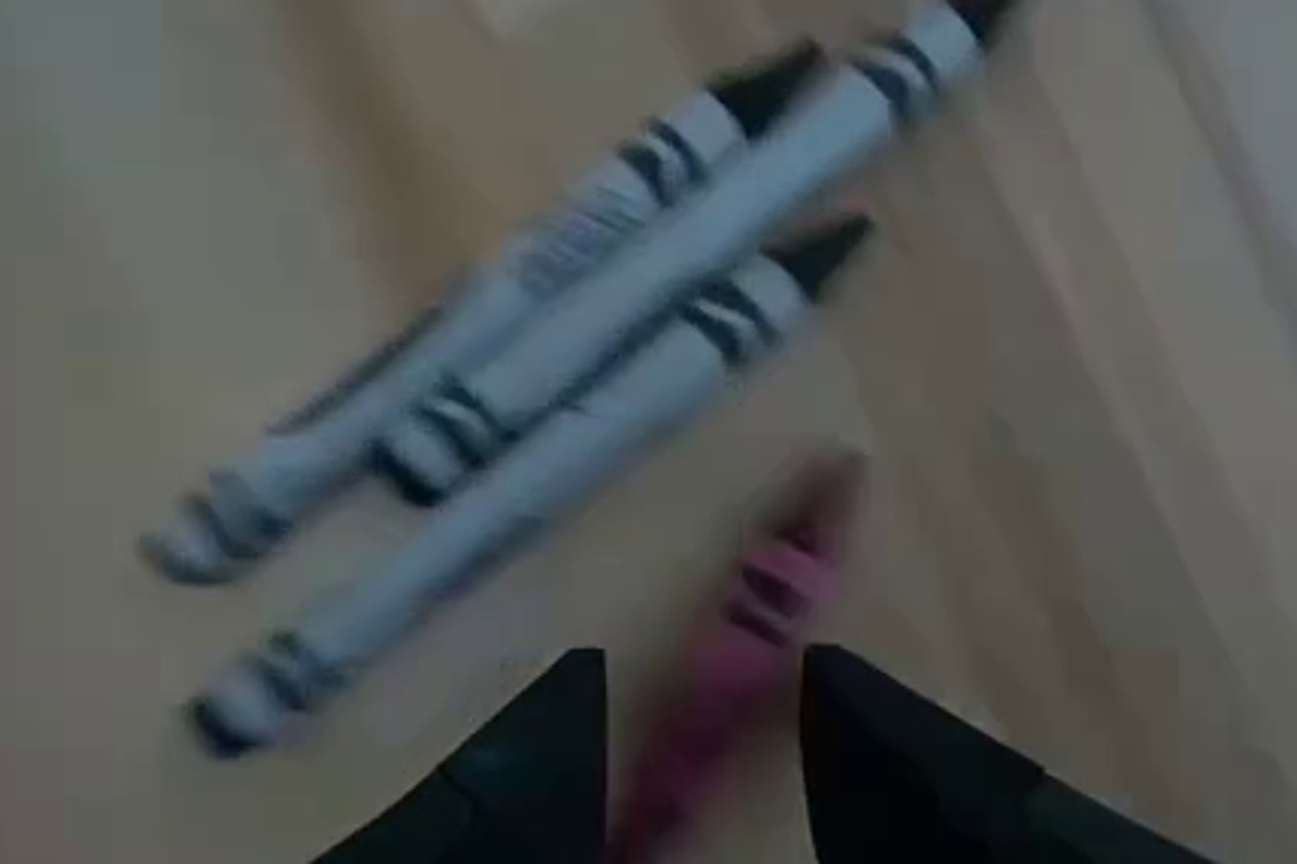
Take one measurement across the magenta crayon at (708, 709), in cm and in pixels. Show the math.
Physical span ≈ 1.0 cm
Edge pixels: (674, 693), (756, 733)
Span in the image = √((756 - 674)² + (733 - 693)²) = 91 px
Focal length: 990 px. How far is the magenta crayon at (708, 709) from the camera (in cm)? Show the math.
Depth = focal length × physical span / span in the image = 990 × 1.0 / 91 = 10.9 cm
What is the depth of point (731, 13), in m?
0.116
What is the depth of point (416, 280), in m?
0.116
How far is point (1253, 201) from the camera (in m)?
0.113
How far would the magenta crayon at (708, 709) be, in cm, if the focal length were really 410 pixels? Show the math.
Depth = focal length × physical span / span in the image = 410 × 1.0 / 91 = 4.5 cm
